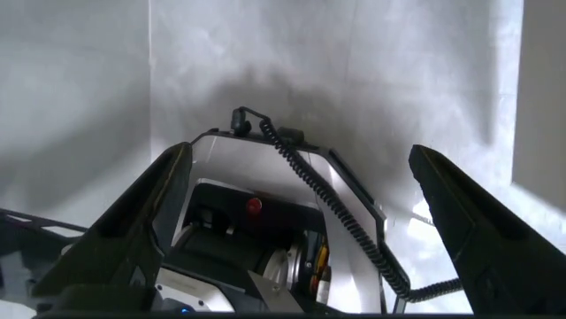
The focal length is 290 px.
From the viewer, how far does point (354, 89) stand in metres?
0.641

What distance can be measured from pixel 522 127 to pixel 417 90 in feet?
0.631

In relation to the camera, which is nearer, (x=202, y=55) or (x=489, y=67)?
(x=489, y=67)

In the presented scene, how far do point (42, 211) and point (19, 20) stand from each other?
0.385 meters

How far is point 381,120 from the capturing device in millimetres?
628

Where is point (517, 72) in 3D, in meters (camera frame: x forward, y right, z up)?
(0.530, 0.436, 0.161)

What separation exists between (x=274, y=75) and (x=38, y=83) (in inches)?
19.43

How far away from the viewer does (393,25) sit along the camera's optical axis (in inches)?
22.91

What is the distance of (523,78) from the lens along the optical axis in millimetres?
527

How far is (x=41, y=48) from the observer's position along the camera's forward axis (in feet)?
1.888

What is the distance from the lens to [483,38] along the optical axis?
1.761ft

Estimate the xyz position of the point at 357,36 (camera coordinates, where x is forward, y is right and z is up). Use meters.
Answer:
(0.611, 0.161, 0.259)

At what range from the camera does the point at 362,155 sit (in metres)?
0.662

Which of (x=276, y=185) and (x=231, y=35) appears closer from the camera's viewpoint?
(x=276, y=185)

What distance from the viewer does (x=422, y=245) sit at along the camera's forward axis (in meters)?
0.664

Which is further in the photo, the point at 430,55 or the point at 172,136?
the point at 172,136

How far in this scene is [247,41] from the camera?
699 millimetres

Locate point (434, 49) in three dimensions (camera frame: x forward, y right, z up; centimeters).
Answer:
(56.9, 30.3, 21.8)

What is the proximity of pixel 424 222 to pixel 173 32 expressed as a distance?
30.80 inches

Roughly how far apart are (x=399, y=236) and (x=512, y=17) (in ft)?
1.584

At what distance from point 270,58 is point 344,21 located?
187mm
